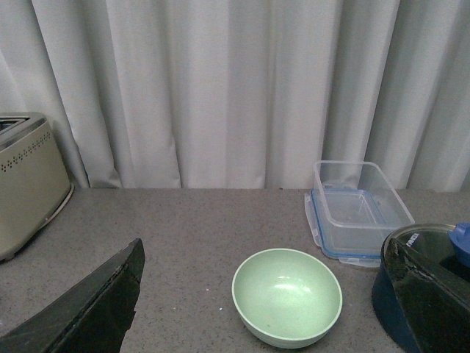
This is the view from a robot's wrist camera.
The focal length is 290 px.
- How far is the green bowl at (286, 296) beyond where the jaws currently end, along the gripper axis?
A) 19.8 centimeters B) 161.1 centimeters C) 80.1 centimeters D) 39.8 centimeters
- A)
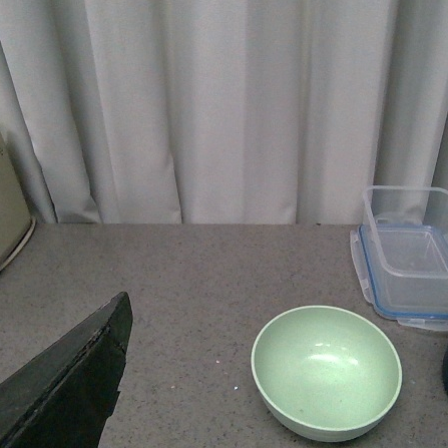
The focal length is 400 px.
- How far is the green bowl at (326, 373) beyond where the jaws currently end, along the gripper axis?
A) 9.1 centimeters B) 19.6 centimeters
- B)
